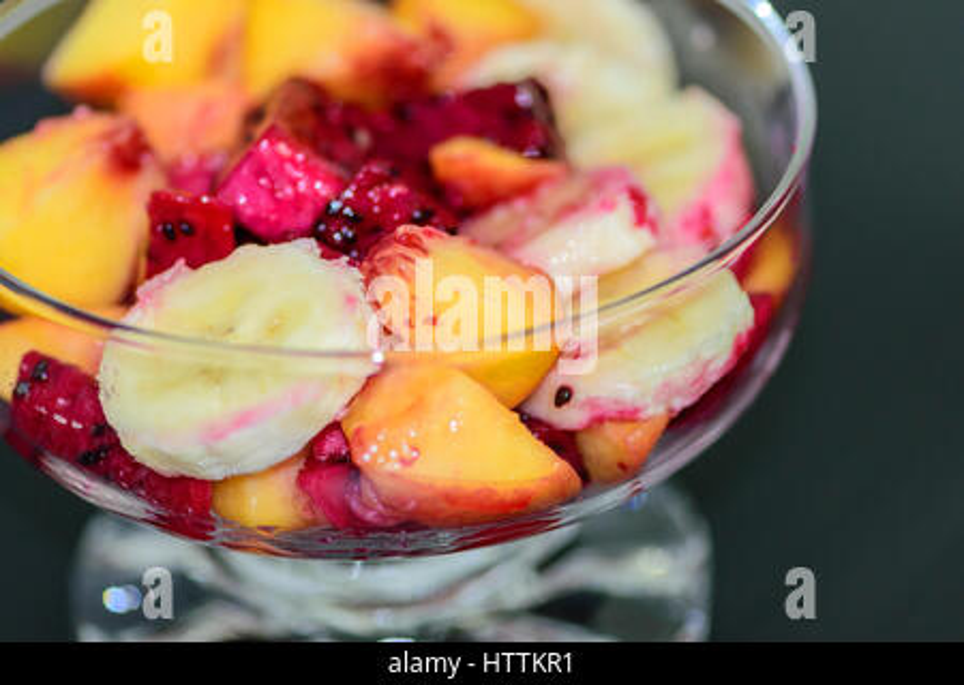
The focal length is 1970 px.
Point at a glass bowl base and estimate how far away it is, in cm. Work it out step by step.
Pixel: (410, 594)
Endpoints: (71, 594), (710, 572)
Apparent span = √((710 − 71)² + (594 − 572)²) = 639 px
Actual span ≈ 8.3 cm
Distance from the camera = focal length × actual span ÷ apparent span = 1970 × 8.3 ÷ 639 = 25.6 cm
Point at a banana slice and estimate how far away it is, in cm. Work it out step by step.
Pixel: (236, 384)
Endpoints: (121, 435), (360, 283)
Apparent span = √((360 − 121)² + (435 − 283)²) = 283 px
Actual span ≈ 2.8 cm
Distance from the camera = focal length × actual span ÷ apparent span = 1970 × 2.8 ÷ 283 = 19.5 cm
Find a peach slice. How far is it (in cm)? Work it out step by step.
Pixel: (450, 450)
Endpoints: (350, 409), (570, 497)
Apparent span = √((570 − 350)² + (497 − 409)²) = 237 px
Actual span ≈ 2.3 cm
Distance from the camera = focal length × actual span ÷ apparent span = 1970 × 2.3 ÷ 237 = 19.1 cm
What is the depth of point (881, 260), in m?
0.293
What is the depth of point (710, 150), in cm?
23.6
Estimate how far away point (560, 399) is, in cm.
20.2
